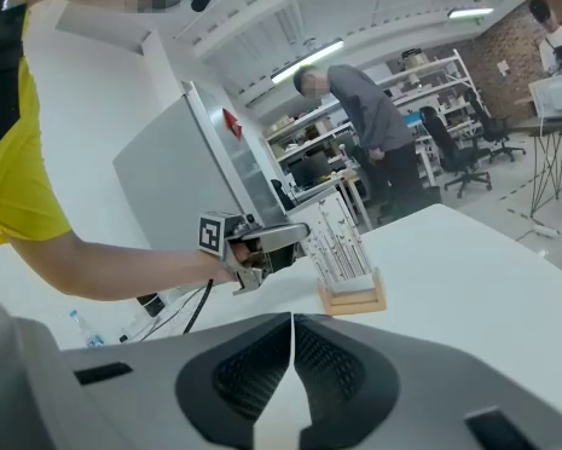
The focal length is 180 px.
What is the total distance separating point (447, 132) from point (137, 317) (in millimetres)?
2970

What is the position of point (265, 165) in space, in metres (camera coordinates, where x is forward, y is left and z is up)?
(2.843, 0.257, 0.961)

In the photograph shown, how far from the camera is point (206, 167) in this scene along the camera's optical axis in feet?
2.107

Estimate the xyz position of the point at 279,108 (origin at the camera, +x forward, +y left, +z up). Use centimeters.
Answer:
(341.8, 4.8, 243.1)

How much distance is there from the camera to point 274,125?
9.623ft

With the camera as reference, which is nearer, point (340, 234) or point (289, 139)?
point (340, 234)

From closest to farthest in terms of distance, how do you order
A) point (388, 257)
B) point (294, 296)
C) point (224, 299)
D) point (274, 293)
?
point (388, 257) < point (294, 296) < point (274, 293) < point (224, 299)

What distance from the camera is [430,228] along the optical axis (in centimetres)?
34.6

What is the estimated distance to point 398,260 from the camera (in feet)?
1.061

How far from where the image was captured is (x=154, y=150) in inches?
25.46

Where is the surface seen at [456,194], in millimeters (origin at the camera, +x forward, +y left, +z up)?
(1686, -2164, 383)

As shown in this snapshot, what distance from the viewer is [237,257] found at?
0.997ft

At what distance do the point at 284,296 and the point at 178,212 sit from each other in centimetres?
56.9

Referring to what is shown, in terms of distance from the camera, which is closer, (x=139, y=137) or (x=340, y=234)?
(x=340, y=234)

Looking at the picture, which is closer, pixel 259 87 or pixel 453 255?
pixel 453 255

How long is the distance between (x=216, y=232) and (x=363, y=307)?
26.7cm

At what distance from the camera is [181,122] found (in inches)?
23.82

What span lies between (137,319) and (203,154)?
770 millimetres

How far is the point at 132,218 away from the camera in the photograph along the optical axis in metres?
0.808

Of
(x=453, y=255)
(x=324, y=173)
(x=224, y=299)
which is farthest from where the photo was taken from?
(x=324, y=173)

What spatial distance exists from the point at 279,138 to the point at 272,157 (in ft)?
1.558

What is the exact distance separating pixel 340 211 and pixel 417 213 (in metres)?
0.337

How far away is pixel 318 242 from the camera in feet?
0.946
